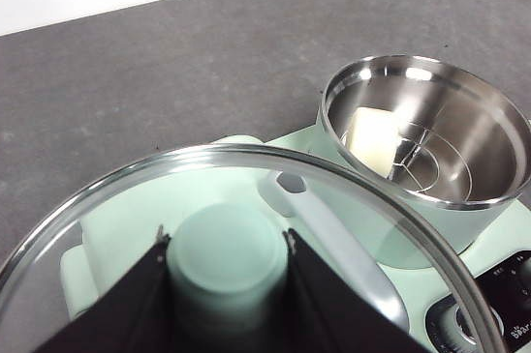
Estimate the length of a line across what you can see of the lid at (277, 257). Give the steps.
Physical size ~ 15.4 cm
Edges: (10, 257), (457, 257)
Size in pixels = 457 - 10 = 447 px
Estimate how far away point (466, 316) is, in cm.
14.3
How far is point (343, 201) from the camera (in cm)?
18.4
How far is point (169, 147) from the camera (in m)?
0.49
